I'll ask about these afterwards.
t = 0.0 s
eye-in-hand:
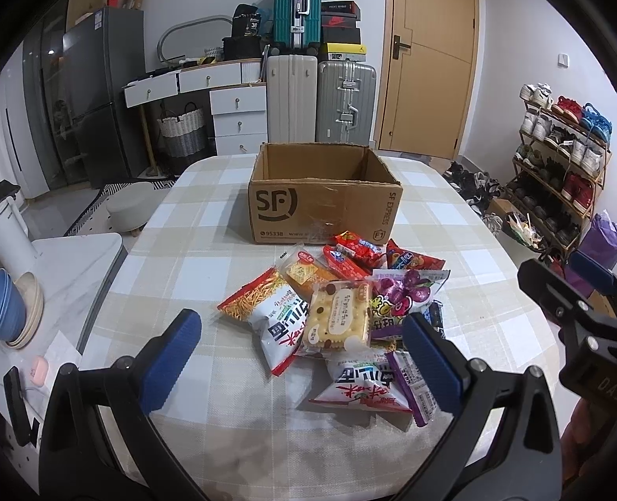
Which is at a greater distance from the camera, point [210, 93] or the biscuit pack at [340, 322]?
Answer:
point [210, 93]
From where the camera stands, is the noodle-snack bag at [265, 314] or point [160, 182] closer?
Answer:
noodle-snack bag at [265, 314]
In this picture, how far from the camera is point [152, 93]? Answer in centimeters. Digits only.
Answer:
111.4
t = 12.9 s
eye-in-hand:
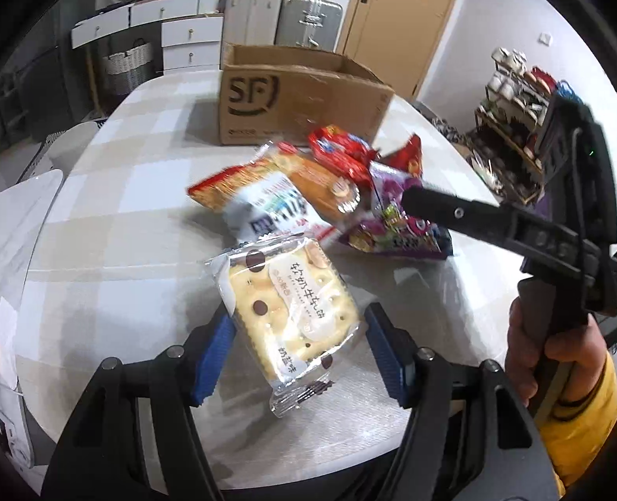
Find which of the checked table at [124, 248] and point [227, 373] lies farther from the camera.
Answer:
checked table at [124, 248]
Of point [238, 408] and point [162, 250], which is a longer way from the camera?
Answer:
point [162, 250]
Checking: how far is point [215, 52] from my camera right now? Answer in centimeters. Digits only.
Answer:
100.3
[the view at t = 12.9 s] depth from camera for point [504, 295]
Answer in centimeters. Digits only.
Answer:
21.7
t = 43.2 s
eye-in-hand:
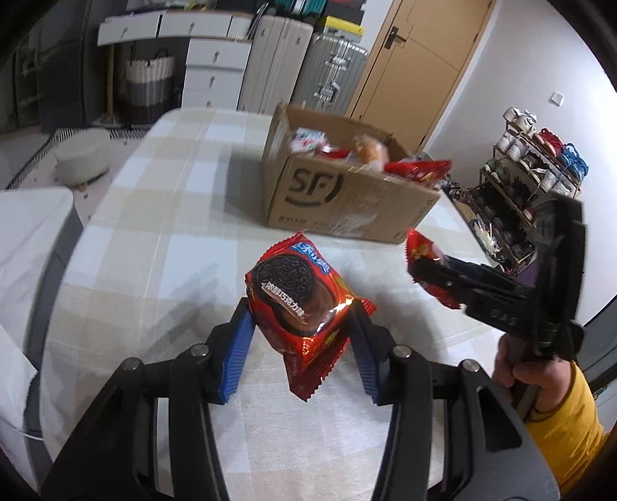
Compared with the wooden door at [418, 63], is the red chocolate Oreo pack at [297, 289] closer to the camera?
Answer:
Yep
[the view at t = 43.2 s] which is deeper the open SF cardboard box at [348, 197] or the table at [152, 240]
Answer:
open SF cardboard box
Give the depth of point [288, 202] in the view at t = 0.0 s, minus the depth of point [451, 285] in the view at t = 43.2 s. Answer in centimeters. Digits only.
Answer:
17.3
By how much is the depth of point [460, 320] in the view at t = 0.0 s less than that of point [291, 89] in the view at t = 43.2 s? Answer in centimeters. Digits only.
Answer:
94.1
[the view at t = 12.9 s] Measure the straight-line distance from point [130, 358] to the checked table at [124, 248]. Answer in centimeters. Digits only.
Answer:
9.7
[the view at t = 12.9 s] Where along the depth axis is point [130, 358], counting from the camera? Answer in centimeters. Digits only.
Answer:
11.9
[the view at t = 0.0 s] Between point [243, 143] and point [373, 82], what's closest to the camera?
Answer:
point [373, 82]
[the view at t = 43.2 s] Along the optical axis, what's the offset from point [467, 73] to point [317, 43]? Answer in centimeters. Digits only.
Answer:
-62.5
